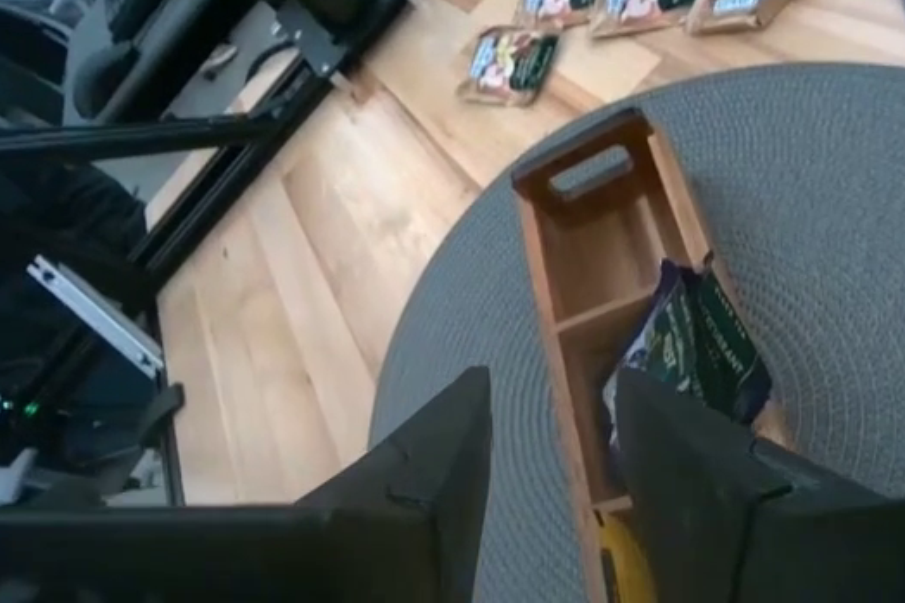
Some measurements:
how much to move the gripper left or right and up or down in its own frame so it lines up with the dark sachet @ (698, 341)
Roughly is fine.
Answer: right: 0.06 metres and down: 0.03 metres
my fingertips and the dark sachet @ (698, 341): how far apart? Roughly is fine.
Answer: 0.10 metres
